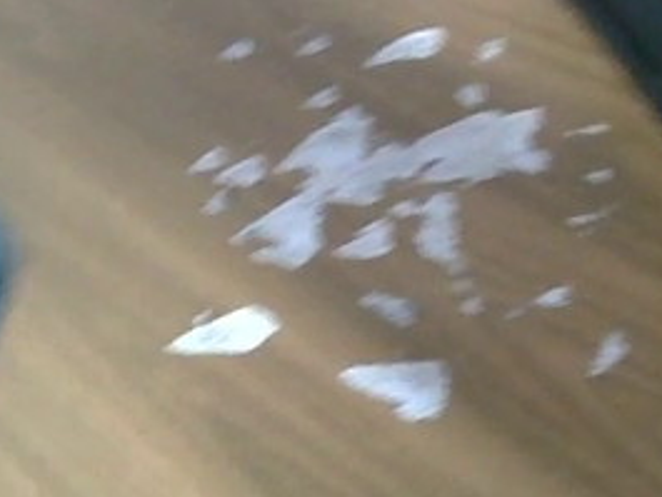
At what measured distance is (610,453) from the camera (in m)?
0.25

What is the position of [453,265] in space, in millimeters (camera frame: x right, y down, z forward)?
(37, 5, 295)

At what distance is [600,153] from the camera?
0.963 feet

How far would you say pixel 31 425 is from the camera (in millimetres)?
333

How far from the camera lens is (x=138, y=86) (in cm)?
40.0

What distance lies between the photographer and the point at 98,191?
0.38m

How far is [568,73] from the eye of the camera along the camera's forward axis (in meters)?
0.31

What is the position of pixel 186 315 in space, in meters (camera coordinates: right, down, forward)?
(-0.047, 0.022, 0.330)

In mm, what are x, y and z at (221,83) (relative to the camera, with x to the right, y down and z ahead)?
(-41, -63, 381)

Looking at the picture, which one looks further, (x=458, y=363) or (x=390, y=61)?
(x=390, y=61)

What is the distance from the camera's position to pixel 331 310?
0.31 metres

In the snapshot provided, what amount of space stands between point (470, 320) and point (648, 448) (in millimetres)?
65

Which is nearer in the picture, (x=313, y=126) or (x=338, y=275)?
(x=338, y=275)

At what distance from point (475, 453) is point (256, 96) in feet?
0.55

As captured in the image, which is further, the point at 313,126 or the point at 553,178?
the point at 313,126

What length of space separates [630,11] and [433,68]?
8.5cm

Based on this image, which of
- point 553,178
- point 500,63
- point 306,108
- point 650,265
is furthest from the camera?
point 306,108

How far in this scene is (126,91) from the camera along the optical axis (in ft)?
1.32

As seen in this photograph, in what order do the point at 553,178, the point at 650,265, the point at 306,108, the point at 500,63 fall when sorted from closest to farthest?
the point at 650,265 < the point at 553,178 < the point at 500,63 < the point at 306,108

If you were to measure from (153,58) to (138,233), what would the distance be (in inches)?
3.38

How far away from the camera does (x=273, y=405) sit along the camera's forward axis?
297 mm

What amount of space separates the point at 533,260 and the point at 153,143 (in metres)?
0.16

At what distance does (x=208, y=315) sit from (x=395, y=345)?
6.9 cm
